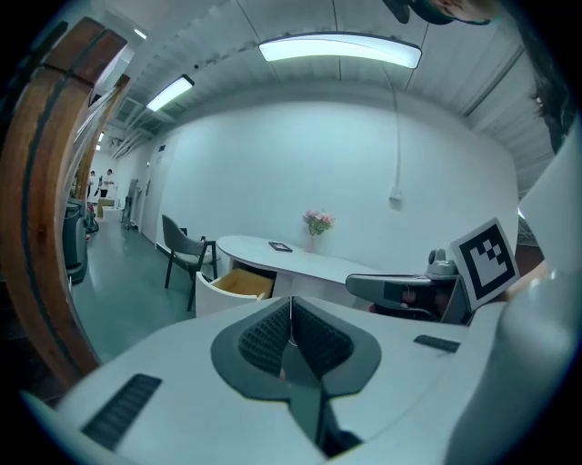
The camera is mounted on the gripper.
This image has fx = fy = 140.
Prompt: Guess how far the spot at pixel (349, 269) is from the lens.
A) 48.9 cm
B) 30.7 cm
C) 77.9 cm
Response: C

Prompt: Depth estimate for the spot at pixel (295, 183), please.
A) 11.1 cm
B) 53.0 cm
C) 115.7 cm
D) 24.2 cm
Response: C

Prompt: What distance is there between the spot at pixel (389, 217) and the spot at pixel (349, 269)?
A) 6.8 cm
B) 27.9 cm
C) 56.6 cm
D) 13.8 cm
Response: C

Prompt: Is the spot at pixel (389, 217) or is the spot at pixel (182, 143) the farther one from the camera?
A) the spot at pixel (389, 217)
B) the spot at pixel (182, 143)
Response: B

